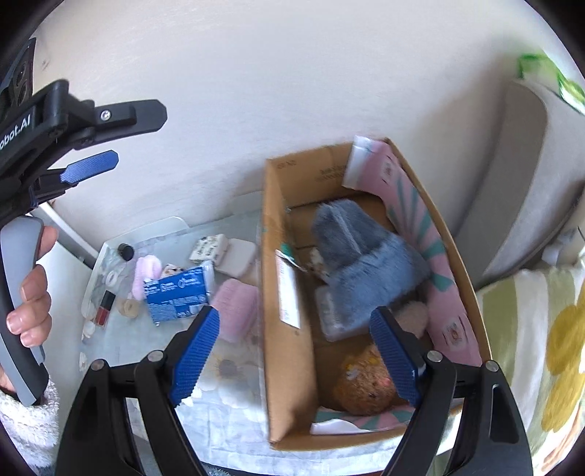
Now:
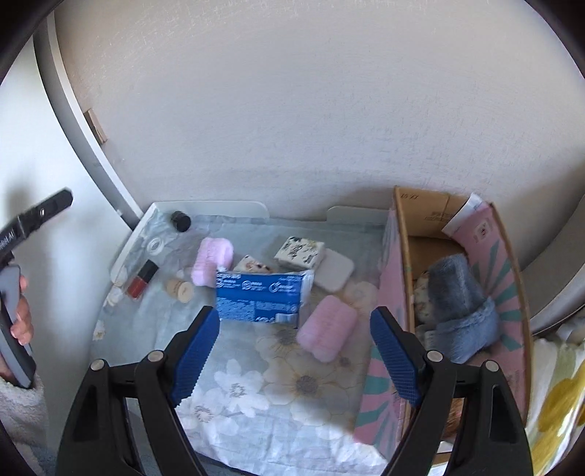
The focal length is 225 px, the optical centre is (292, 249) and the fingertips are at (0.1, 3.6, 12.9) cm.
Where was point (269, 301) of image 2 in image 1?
[182, 297]
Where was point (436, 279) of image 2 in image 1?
[316, 234]
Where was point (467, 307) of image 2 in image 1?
[360, 253]
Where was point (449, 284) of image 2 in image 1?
[328, 234]
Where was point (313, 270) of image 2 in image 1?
[214, 260]
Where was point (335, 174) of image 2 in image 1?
[218, 170]
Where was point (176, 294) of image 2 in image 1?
[125, 312]
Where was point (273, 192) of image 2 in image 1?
[182, 203]
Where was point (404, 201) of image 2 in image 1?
[282, 170]
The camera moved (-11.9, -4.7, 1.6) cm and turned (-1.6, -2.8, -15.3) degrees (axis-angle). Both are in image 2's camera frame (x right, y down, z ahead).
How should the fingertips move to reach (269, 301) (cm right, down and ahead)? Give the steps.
Match in image 1: (182, 297)
Lens distortion: too large to triangulate
Estimated depth ≈ 26.7 cm
Right of the camera ≈ -2.9 cm
Down from the camera ≈ 6.4 cm
Offset = (right, down, depth) - fingertips = (-2.9, 6.4, 26.7) - (0.1, 3.6, 12.9) = (-3.0, 2.8, 13.8) cm
Is that point where the fingertips would close? no
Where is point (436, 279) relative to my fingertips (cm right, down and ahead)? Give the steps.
Match in image 1: (316, 234)
Lens distortion: too large to triangulate
Estimated depth ≈ 21.5 cm
Right of the camera ≈ 16.2 cm
Down from the camera ≈ 3.5 cm
Offset = (right, down, depth) - fingertips = (16.2, 3.5, 21.5) - (0.1, 3.6, 12.9) = (16.1, -0.1, 8.6) cm
Is that point where the fingertips would close? no
